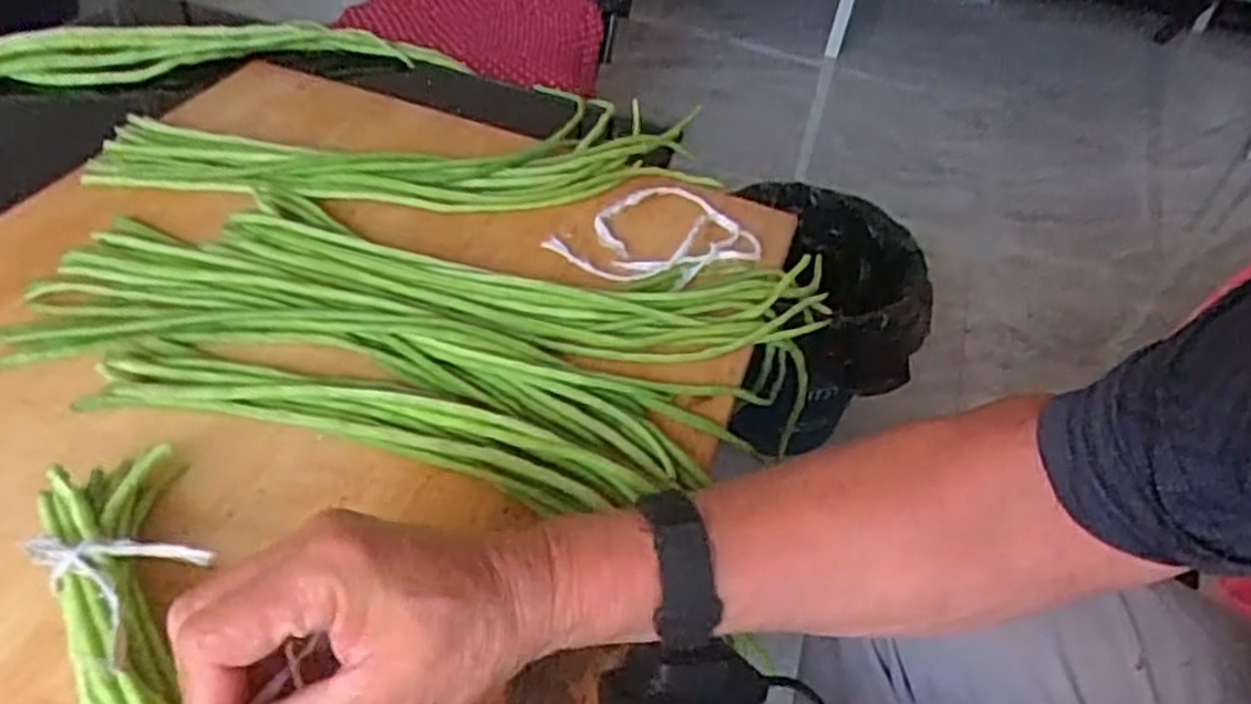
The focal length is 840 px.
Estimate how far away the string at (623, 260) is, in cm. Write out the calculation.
Edges: (542, 246), (753, 233)
Physical size ≈ 15.3 cm
Size in pixels = sqrt((753 - 542)^2 + (246 - 233)^2) = 211 px
Depth = focal length * physical size / size in pixels = 840 * 15.3 / 211 = 60.9 cm
